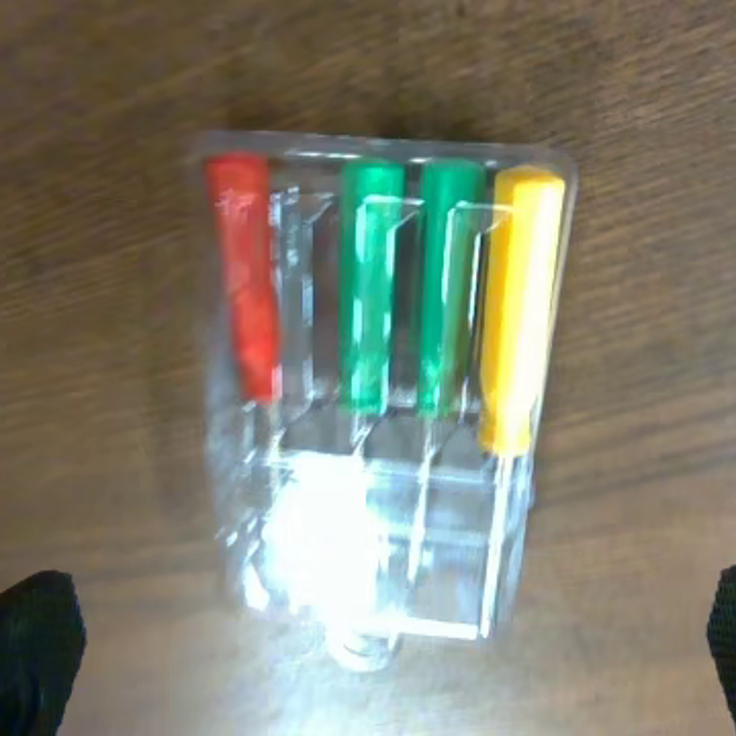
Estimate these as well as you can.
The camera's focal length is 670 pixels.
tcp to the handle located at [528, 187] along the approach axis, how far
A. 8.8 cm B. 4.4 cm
B
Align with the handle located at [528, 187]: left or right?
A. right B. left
A
